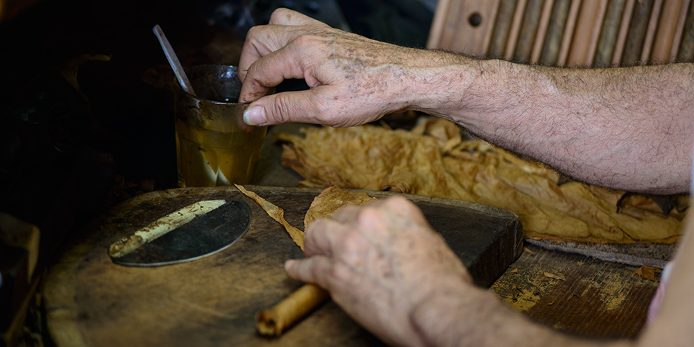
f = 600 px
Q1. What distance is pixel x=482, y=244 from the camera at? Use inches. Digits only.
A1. 17.5

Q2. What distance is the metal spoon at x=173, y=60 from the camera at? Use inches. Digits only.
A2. 19.0

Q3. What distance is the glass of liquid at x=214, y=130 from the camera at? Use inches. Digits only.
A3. 19.0

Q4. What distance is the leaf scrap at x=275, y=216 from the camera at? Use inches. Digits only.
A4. 18.1

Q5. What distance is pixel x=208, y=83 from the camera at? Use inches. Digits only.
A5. 20.8

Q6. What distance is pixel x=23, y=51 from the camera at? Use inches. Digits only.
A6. 16.3

